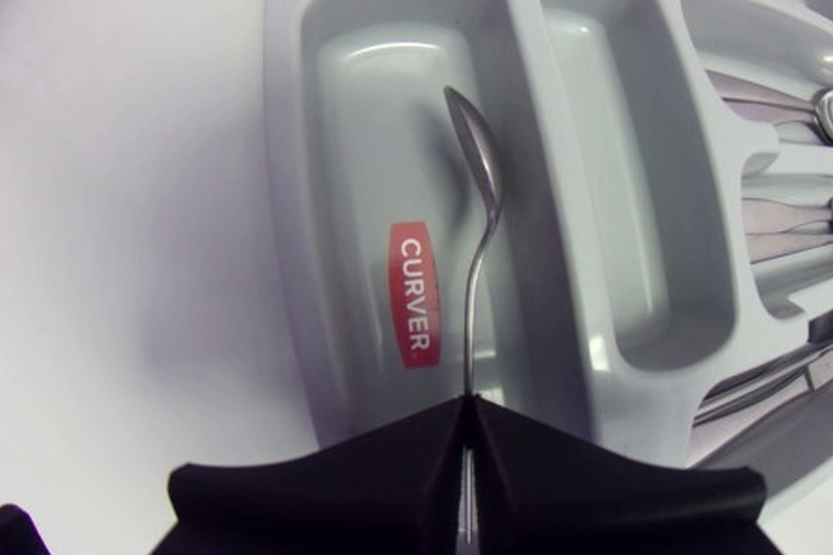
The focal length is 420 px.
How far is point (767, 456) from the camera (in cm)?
13.6
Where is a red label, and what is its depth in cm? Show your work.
Location: (413, 293)
Endpoints: (414, 222), (414, 367)
Size in the image = 367 - 222 = 145 px
True size ≈ 4.4 cm
Depth = focal length × true size / size in the image = 420 × 4.4 / 145 = 12.7 cm
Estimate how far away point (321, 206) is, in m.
0.105
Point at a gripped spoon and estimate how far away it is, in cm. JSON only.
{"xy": [487, 167], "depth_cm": 11.0}
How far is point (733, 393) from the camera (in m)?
0.150
